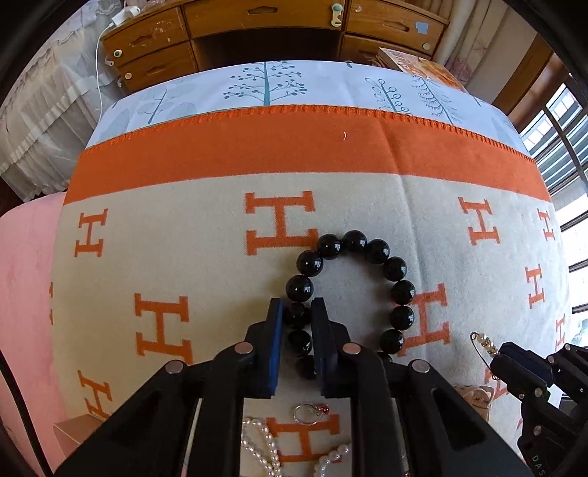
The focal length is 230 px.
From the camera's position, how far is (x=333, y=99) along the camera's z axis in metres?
0.182

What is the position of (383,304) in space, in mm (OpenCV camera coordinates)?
(57, 35, 131)

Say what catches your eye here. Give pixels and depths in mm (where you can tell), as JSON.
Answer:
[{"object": "black bead bracelet", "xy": [394, 270]}, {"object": "H-patterned blanket", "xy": [184, 239], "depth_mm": 142}]

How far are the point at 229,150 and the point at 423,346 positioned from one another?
0.202 meters

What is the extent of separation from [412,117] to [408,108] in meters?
0.019

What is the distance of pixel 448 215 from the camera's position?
149 millimetres

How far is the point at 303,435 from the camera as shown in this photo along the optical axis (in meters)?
0.108

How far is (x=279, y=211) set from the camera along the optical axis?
0.147 m

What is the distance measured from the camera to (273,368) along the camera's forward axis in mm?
74

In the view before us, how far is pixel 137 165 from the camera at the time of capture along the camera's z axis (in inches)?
6.30

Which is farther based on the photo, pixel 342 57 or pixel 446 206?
pixel 342 57

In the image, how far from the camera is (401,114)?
0.177 meters

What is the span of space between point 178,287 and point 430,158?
0.227 metres

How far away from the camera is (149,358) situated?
0.119 metres

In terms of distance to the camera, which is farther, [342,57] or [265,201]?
[342,57]

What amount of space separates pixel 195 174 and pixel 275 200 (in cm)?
6.8

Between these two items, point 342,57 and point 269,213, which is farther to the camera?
point 342,57

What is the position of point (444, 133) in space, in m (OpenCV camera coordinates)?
(0.160, -0.122, 0.175)
